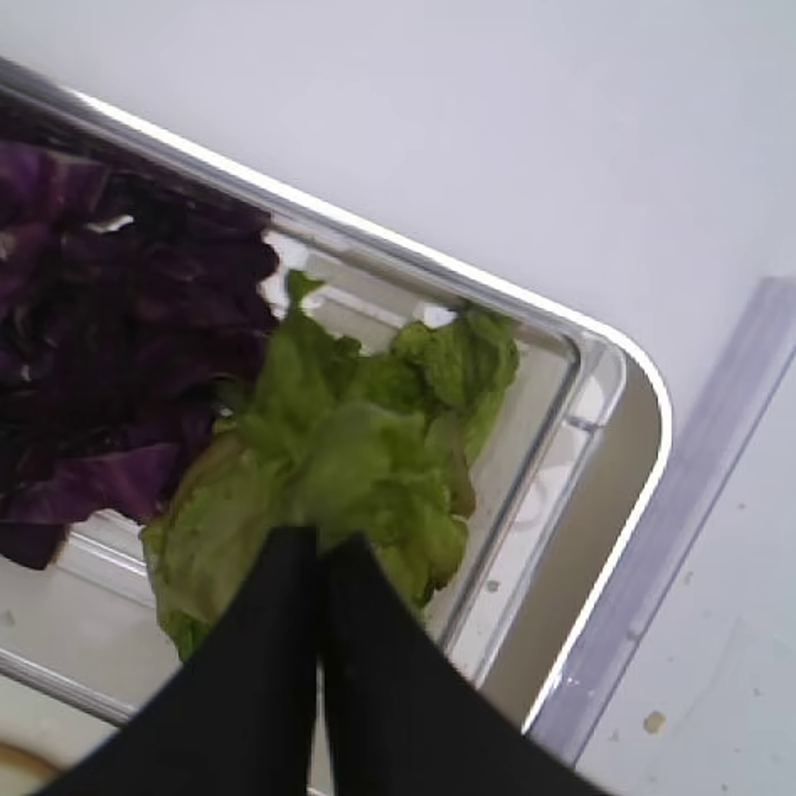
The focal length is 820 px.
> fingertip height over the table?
Approx. 0.127 m.
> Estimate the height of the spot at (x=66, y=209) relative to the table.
Approx. 0.021 m.
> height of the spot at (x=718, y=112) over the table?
Approx. 0.000 m.
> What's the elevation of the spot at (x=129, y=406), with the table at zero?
Approx. 0.031 m.
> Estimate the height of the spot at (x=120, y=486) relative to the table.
Approx. 0.026 m.
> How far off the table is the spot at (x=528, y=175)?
Approx. 0.000 m.
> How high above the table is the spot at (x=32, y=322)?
Approx. 0.038 m.
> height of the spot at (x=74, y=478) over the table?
Approx. 0.022 m.
